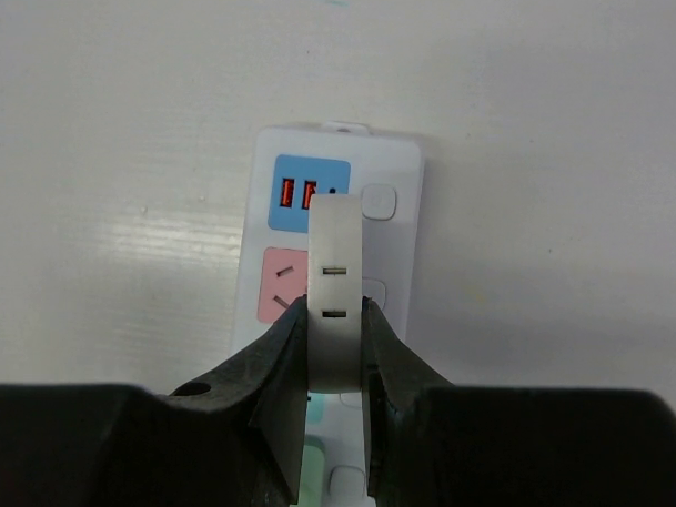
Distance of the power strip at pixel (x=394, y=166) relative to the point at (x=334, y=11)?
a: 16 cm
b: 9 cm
b: 9 cm
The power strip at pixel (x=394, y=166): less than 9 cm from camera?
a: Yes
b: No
b: No
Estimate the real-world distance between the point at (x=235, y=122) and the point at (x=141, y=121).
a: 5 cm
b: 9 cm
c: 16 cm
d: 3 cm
a: 5 cm
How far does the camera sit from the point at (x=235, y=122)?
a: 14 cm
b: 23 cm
b: 23 cm
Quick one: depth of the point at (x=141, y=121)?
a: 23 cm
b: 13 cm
a: 23 cm
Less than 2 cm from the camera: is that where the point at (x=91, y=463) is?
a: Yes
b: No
b: No
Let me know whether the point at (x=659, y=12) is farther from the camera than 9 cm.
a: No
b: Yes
b: Yes
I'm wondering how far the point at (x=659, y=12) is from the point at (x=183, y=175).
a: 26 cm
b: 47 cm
a: 26 cm
